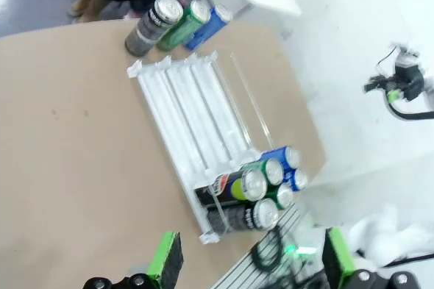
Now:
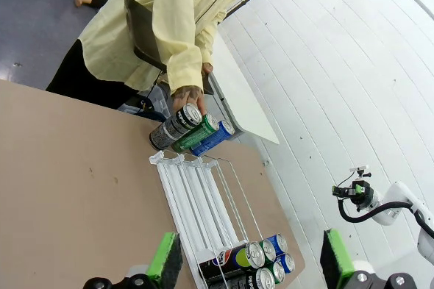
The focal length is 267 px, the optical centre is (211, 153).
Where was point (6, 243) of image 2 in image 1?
out of view
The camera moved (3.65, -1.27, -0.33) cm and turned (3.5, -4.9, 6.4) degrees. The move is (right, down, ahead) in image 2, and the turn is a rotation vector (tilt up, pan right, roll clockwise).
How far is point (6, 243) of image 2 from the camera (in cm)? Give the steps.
Match in image 1: out of view, so can't triangulate
Depth by eye ≈ 28.1 cm
